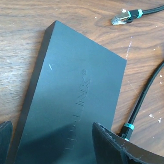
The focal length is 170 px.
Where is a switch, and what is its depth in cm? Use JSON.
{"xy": [71, 88], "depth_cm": 16.7}
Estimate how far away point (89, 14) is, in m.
0.206
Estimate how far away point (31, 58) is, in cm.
17.3
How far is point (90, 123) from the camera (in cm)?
17.8
